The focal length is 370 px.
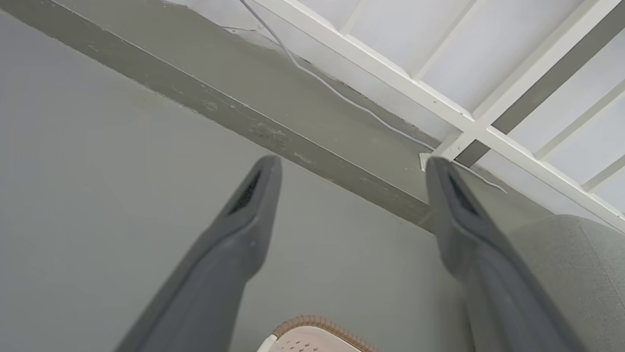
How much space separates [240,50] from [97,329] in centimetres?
63.7

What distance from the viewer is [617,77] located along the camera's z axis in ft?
2.97

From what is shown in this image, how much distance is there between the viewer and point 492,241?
0.243 feet

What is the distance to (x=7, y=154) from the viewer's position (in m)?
0.53

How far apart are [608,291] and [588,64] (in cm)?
69.0

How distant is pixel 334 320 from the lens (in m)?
0.62

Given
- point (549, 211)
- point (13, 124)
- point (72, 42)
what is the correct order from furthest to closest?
point (549, 211)
point (72, 42)
point (13, 124)

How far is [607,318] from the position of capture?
47.9 centimetres

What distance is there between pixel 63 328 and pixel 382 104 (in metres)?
0.90

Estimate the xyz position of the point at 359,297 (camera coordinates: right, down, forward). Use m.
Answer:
(0.086, 0.219, 0.675)

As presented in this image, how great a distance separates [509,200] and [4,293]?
1159 millimetres

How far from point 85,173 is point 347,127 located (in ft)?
1.79

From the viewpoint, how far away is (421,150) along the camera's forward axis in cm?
100.5

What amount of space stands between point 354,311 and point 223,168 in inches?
13.96

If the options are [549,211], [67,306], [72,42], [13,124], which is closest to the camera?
[67,306]

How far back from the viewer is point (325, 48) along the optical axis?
99.7cm

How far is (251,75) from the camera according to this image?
82.2 centimetres

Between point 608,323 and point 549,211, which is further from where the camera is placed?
point 549,211

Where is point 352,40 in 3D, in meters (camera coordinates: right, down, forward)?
(0.086, -0.291, 0.762)

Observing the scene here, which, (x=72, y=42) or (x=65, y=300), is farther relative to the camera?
(x=72, y=42)

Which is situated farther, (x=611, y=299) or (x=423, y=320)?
(x=423, y=320)

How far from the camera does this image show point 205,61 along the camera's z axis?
77.1cm

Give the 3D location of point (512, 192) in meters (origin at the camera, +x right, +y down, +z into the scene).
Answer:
(0.646, 0.055, 1.142)
